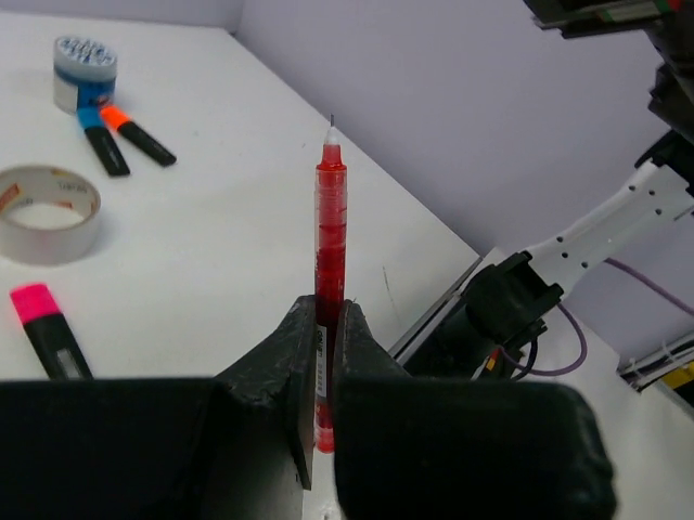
Relative to the camera, is pixel (451, 234) nearer than pixel (548, 373)?
Options: No | Yes
=> No
Work out how far pixel (270, 363) is from the camera's viewpoint.
Options: 2 inches | 4 inches
=> 4 inches
Compute the norm of the vector from pixel (270, 363) to pixel (548, 373).
Options: 22 inches | 12 inches
=> 22 inches
Pixel (641, 98) is how far from the camera?
Options: 22 inches | 36 inches
=> 22 inches
Pixel (519, 416) or pixel (60, 156), which one's closer?
Options: pixel (60, 156) | pixel (519, 416)
=> pixel (519, 416)
What's the depth of pixel (108, 80) in this frame?
Options: 14 inches | 20 inches | 9 inches | 29 inches
=> 20 inches
What's the 3D distance pixel (108, 80) to pixel (451, 234)?
Options: 47 inches | 32 inches | 22 inches | 70 inches
=> 22 inches
